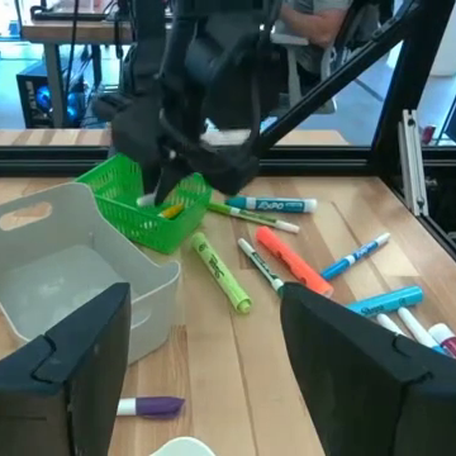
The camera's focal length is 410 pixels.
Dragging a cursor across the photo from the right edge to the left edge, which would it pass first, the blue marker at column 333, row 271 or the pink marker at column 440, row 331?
the pink marker
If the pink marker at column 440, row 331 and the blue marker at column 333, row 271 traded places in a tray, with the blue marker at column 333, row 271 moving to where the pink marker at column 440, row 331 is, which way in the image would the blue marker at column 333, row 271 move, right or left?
right
